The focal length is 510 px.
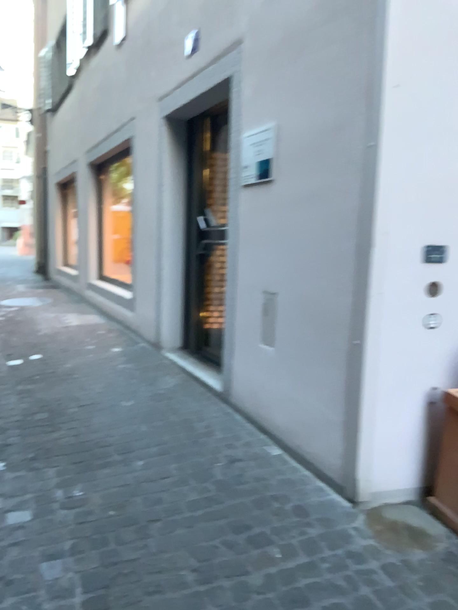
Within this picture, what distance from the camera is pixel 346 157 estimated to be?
227cm

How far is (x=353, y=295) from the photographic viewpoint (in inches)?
88.9

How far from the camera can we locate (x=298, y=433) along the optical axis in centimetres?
265

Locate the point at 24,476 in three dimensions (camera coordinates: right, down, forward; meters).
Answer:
(-0.97, 0.85, 2.44)

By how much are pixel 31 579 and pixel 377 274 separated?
67.6 inches

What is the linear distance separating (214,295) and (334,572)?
9.05ft

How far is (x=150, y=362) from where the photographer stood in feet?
14.3

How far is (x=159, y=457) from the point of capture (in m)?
2.63

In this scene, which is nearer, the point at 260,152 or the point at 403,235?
the point at 403,235

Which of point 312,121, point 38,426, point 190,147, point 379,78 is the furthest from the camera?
point 190,147

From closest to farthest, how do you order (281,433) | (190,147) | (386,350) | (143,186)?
(386,350)
(281,433)
(190,147)
(143,186)

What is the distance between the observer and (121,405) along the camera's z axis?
3342 millimetres

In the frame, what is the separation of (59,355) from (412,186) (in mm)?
3427

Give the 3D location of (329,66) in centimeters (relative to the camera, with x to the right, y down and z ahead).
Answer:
(46, -106, 235)

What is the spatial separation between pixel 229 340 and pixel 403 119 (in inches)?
71.0

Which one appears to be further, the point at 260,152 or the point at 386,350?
the point at 260,152

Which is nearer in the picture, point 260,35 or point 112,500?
point 112,500

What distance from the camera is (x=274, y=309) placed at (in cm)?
286

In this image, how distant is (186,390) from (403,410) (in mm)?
1782

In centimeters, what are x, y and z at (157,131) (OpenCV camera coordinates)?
(-63, -151, 461)

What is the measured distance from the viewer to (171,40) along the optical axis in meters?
4.26

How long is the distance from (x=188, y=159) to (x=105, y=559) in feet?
10.9

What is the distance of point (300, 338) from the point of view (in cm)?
263
